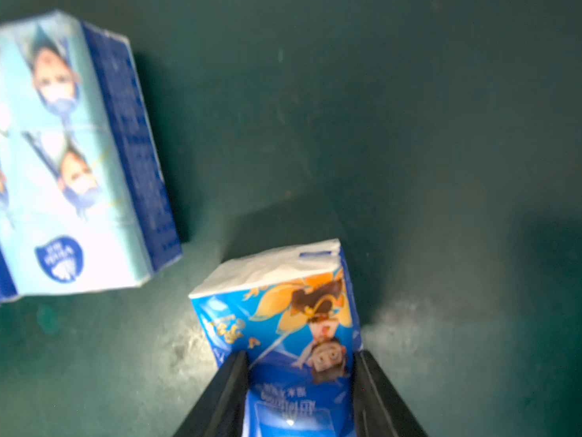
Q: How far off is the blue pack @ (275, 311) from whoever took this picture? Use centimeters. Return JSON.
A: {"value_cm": 7.9}
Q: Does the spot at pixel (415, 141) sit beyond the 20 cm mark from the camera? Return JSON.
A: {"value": false}
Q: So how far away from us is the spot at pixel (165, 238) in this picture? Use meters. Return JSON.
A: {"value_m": 0.096}
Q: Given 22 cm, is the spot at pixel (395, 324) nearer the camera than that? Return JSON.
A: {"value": true}
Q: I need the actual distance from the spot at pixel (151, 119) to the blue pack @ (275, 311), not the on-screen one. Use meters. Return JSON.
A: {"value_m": 0.079}
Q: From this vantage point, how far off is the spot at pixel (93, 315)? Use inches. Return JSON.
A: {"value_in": 4.6}
